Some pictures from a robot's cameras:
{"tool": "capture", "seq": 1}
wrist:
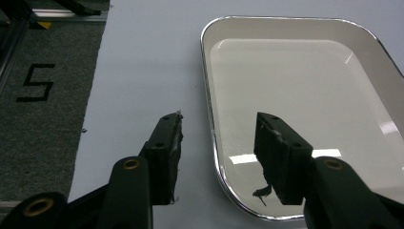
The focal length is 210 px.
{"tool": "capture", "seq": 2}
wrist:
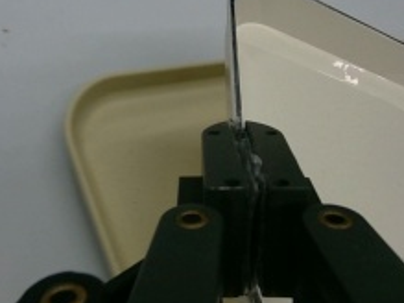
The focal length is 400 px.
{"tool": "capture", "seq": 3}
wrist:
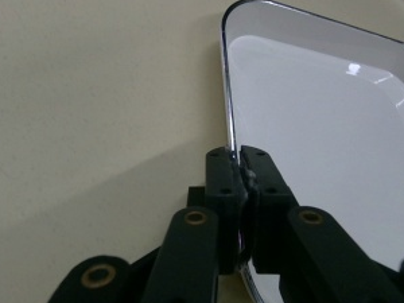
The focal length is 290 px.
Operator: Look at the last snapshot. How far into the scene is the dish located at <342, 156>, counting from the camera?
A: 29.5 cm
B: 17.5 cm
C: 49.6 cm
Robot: B: 17.5 cm
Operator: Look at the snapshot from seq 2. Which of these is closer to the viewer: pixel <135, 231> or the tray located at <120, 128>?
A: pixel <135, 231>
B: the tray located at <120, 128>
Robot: A: pixel <135, 231>
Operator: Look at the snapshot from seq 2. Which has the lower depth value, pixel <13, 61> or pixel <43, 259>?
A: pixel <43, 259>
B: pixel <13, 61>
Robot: A: pixel <43, 259>
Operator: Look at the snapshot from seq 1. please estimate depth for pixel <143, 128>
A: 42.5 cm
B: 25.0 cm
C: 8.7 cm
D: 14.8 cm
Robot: D: 14.8 cm
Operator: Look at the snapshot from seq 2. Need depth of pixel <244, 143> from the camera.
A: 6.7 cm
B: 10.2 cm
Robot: B: 10.2 cm
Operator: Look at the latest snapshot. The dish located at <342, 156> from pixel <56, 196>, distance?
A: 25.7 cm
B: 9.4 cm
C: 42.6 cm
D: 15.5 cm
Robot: D: 15.5 cm
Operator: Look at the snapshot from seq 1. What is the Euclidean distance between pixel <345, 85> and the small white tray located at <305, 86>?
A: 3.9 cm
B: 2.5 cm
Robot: A: 3.9 cm
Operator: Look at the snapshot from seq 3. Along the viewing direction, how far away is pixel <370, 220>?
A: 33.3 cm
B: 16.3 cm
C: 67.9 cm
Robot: B: 16.3 cm
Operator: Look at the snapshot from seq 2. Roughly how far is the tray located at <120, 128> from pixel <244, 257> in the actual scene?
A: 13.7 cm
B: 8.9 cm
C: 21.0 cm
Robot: C: 21.0 cm
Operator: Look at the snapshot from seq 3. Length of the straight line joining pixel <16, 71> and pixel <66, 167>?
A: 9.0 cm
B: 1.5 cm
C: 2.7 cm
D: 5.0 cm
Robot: D: 5.0 cm
